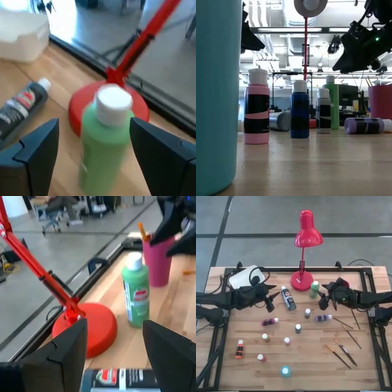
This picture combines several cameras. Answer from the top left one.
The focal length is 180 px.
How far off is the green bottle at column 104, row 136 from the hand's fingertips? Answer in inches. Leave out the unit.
1.5
